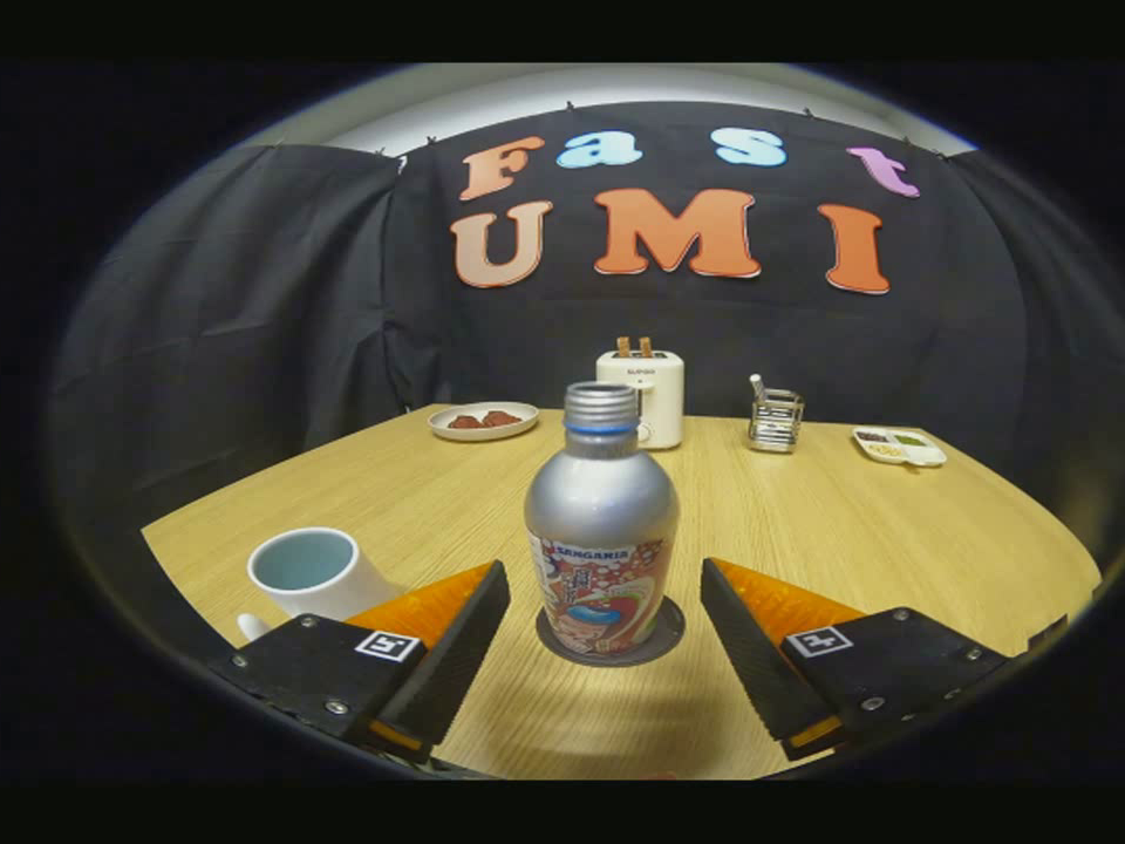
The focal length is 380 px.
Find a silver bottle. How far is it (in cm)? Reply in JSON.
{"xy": [601, 528], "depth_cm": 15.0}
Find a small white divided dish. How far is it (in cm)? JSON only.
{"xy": [899, 447], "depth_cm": 51.8}
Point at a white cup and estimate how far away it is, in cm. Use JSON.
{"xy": [314, 572], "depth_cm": 17.6}
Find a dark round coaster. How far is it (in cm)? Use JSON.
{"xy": [667, 639], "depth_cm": 21.0}
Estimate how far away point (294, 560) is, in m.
0.165
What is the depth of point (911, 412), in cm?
70.1
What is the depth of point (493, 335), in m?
1.007
